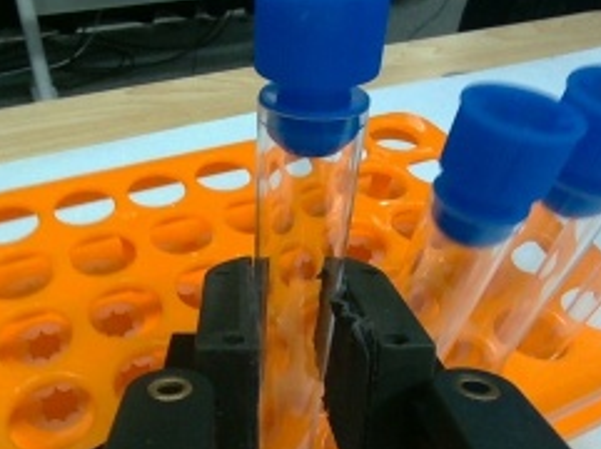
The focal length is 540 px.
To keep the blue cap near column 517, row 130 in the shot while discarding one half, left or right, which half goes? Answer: Left.
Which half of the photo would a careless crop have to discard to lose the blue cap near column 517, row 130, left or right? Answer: Right.
